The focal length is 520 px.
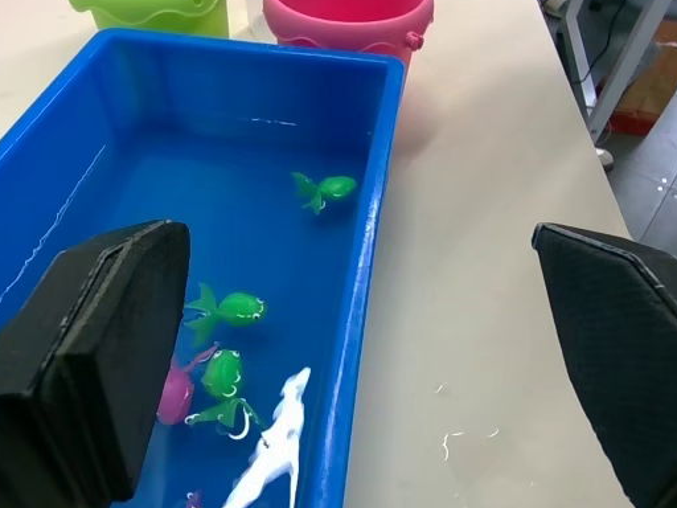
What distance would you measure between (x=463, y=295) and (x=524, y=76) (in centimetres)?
25.1

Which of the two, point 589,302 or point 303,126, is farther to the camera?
point 303,126

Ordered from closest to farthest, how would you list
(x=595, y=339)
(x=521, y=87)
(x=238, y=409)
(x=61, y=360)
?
(x=61, y=360) < (x=595, y=339) < (x=238, y=409) < (x=521, y=87)

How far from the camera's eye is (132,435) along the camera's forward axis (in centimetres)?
6.8

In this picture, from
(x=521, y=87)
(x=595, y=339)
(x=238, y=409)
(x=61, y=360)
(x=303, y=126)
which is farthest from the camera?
(x=521, y=87)

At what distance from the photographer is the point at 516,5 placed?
53.3cm

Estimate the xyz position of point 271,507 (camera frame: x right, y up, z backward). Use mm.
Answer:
(-27, -102, -206)

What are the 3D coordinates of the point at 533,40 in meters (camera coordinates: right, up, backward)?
(0.184, 0.201, -0.487)

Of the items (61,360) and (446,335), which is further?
(446,335)

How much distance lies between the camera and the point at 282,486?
8.33 inches

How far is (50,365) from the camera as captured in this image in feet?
0.181

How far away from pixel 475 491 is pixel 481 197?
190mm

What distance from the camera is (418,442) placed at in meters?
0.235

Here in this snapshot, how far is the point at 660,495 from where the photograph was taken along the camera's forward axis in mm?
66

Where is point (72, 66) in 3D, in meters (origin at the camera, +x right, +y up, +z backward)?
(-0.153, 0.108, -0.295)

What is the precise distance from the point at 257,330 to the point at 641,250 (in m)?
0.202

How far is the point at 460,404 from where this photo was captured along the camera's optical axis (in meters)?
0.249

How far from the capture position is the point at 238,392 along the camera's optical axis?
235mm

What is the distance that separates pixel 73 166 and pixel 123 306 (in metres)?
0.272

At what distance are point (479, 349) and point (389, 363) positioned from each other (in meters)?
0.049

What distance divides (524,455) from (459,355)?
56mm

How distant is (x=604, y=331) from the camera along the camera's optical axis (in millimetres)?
77

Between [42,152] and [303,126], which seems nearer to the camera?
[42,152]
